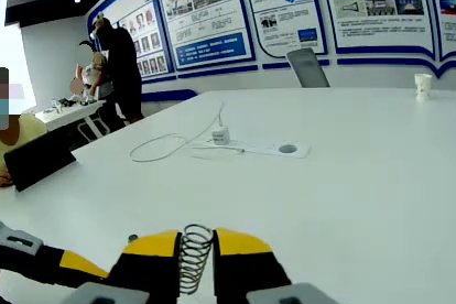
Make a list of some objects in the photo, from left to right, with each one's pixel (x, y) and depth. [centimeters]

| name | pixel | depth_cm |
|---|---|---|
| black laptop | [34, 161] | 54.3 |
| white charger | [220, 136] | 54.7 |
| white power strip | [283, 150] | 46.6 |
| gray office chair | [308, 72] | 124.7 |

